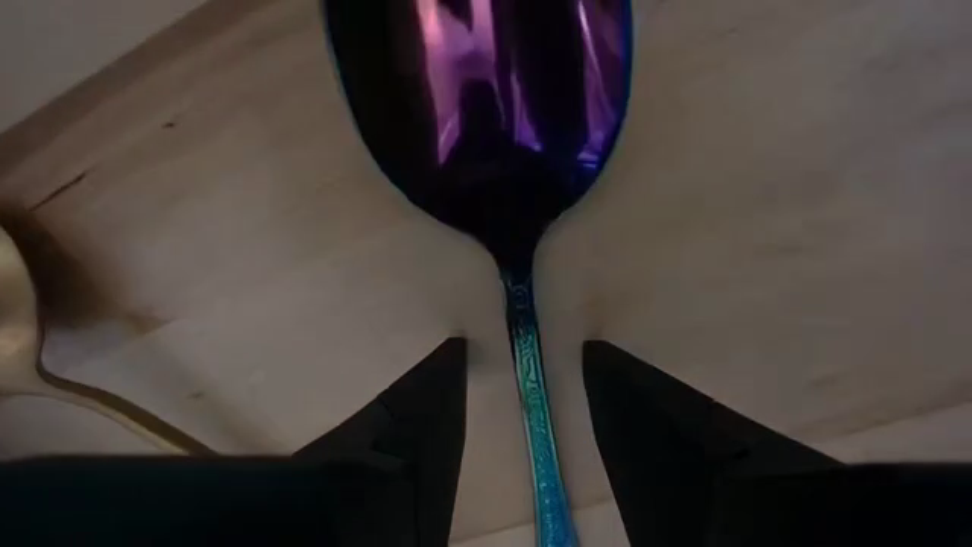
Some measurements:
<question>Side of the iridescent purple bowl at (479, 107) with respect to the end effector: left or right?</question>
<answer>left</answer>
